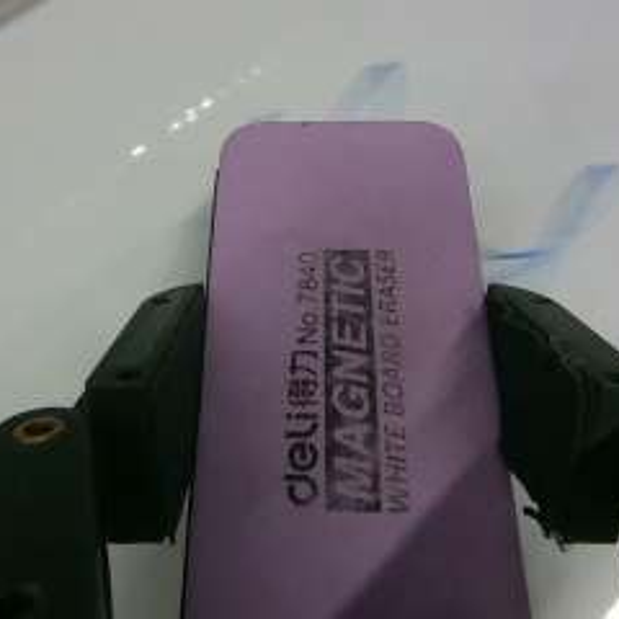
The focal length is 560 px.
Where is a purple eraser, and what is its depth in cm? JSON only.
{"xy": [354, 514], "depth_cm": 7.8}
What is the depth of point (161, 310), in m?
0.086
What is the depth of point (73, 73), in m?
0.171
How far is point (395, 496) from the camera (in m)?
0.079
